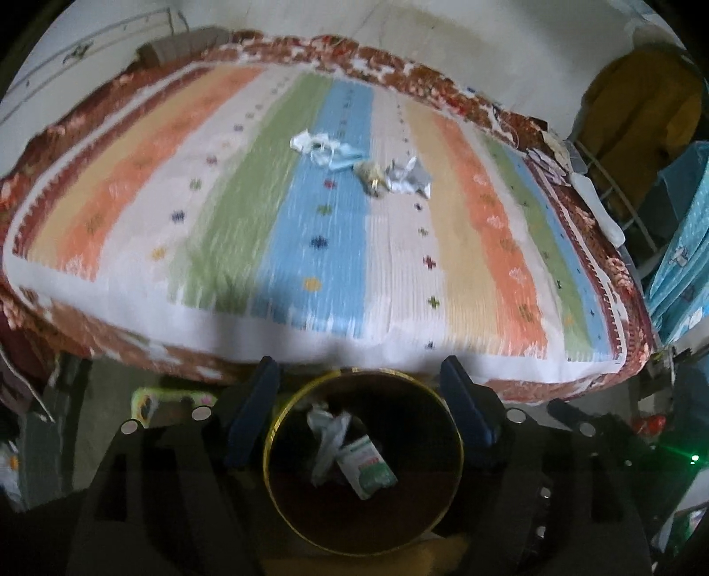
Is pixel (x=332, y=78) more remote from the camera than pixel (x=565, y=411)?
yes
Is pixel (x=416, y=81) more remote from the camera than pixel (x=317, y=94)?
yes
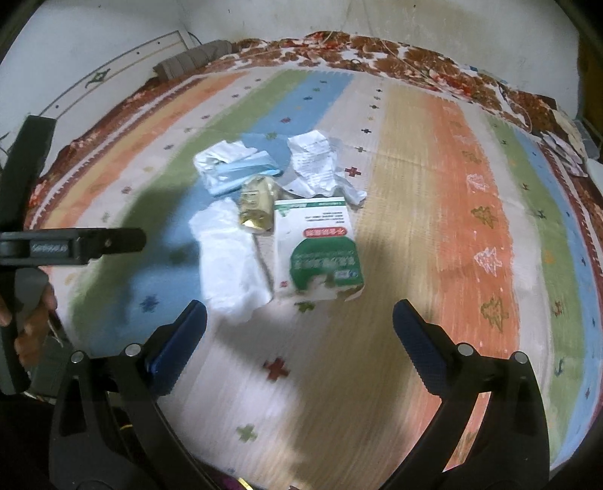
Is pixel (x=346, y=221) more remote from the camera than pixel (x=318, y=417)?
yes
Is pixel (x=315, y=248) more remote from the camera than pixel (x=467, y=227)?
no
